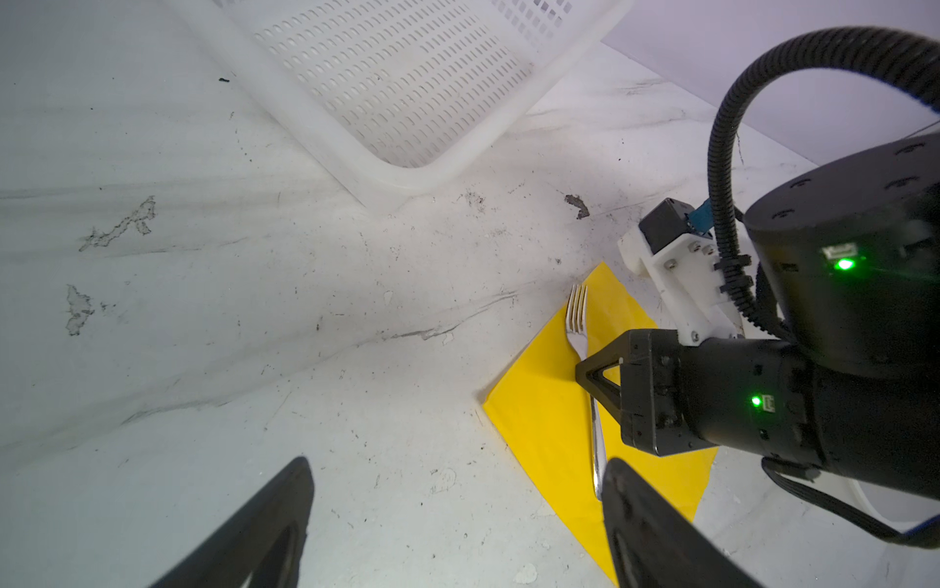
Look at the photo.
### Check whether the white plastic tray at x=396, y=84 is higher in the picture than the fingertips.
Yes.

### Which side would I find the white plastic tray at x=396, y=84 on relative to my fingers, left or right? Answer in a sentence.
From the hand's current position, the white plastic tray is to the left.

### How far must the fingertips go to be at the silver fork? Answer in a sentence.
The silver fork sits 24.2 centimetres from the gripper's fingertips.

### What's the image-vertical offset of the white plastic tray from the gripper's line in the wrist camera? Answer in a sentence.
In gripper coordinates, the vertical delta from the gripper's pointing axis to the white plastic tray is 11.0 centimetres up.

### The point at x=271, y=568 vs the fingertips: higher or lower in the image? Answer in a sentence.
In the image, the point at x=271, y=568 appears lower than the fingertips.

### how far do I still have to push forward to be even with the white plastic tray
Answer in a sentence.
The approach depth from the fingertips to the white plastic tray is about 30.7 centimetres.

